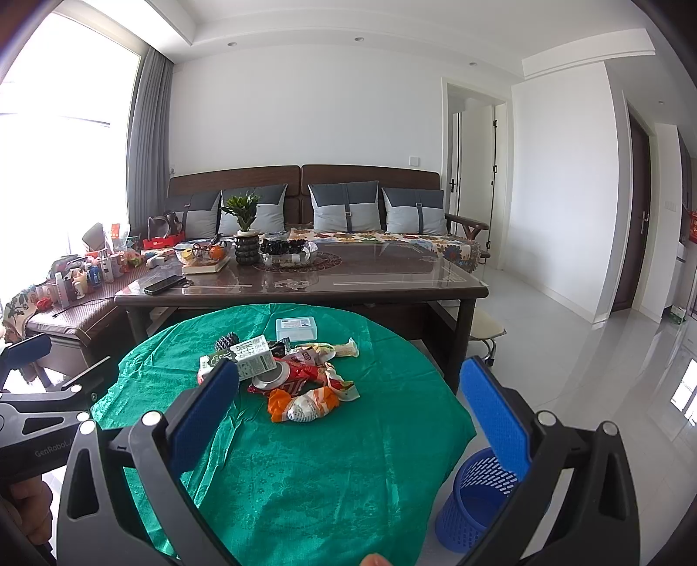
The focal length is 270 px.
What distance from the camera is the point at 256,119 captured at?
197.2 cm

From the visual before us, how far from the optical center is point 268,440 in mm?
321

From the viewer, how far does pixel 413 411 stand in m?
0.385

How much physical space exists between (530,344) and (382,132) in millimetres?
2108

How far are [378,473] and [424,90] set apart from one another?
287.5 cm

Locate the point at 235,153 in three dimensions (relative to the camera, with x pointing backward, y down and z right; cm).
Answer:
(-205.9, -123.1, -101.6)

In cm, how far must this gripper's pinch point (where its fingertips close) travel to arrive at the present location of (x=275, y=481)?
25.3

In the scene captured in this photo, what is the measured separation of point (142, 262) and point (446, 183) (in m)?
2.649

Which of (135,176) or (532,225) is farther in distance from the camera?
(532,225)

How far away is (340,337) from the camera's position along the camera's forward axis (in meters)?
0.595

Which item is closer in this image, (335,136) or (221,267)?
(221,267)

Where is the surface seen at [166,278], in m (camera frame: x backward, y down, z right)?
(-0.817, -0.036, -0.658)

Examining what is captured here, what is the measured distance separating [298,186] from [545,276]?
2491 millimetres

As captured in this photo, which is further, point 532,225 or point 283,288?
point 532,225

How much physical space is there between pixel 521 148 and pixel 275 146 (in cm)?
255.9

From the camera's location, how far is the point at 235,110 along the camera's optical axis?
1906 millimetres

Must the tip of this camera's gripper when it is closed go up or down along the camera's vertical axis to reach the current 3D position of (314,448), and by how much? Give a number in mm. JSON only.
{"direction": "down", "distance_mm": 179}

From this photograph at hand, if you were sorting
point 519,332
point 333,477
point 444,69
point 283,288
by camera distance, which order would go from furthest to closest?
point 444,69 > point 519,332 > point 283,288 > point 333,477

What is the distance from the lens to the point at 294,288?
2.576 ft

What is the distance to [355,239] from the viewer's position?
187.4 cm

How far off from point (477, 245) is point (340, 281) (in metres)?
1.443

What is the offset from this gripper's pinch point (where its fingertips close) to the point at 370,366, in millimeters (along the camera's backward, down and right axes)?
(-368, 112, 43)

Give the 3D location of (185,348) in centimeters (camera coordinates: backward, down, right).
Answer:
(-51.0, 13.3, -36.2)

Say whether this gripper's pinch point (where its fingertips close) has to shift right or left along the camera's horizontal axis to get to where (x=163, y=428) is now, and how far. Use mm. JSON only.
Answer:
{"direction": "left", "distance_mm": 59}

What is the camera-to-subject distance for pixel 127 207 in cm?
160.9

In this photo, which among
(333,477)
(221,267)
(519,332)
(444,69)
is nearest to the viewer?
(333,477)

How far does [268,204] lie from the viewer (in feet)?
6.635
